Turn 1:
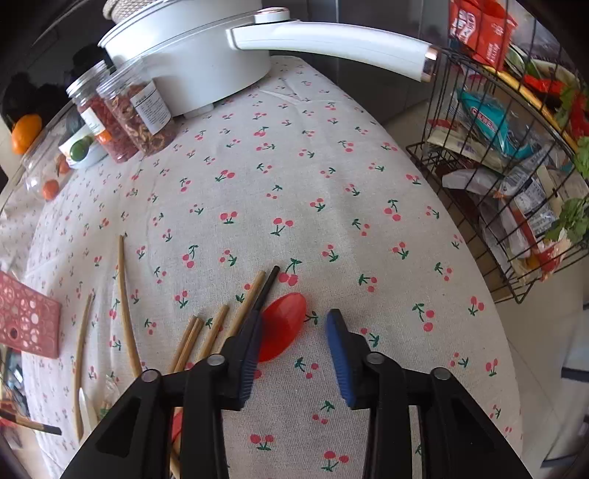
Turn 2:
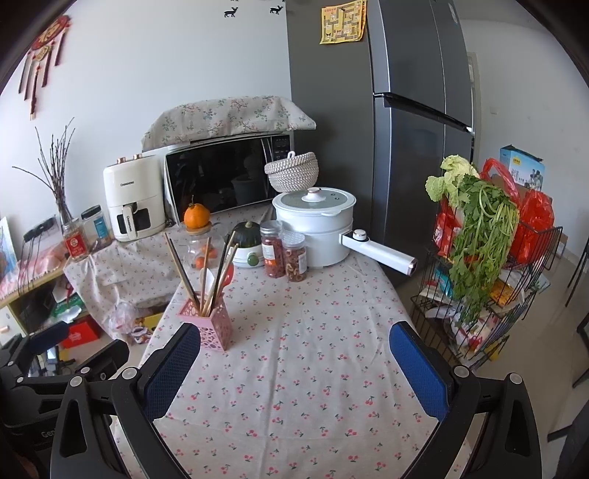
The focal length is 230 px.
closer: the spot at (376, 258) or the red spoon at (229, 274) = red spoon at (229, 274)
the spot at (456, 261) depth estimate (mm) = 320
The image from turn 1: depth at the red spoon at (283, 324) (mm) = 119
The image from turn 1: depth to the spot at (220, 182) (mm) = 177
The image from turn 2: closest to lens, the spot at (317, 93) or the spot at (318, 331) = spot at (318, 331)
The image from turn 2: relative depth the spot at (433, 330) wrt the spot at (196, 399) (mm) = 223
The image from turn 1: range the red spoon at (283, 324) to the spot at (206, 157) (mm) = 174
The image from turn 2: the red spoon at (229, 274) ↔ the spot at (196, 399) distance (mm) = 241
